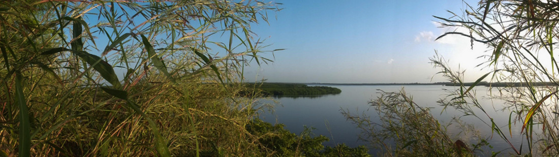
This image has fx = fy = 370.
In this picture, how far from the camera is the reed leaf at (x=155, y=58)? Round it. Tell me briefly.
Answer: I'd say 1.8 m.
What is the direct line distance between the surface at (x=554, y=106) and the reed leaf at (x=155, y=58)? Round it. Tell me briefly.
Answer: Just about 2.4 m.
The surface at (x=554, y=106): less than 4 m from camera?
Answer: Yes
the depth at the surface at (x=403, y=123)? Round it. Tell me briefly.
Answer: About 2.5 m.
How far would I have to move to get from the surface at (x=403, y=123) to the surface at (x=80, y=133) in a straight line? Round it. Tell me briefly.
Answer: Approximately 2.0 m.
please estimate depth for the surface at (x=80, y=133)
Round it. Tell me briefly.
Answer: The surface at (x=80, y=133) sits about 2.0 m away.
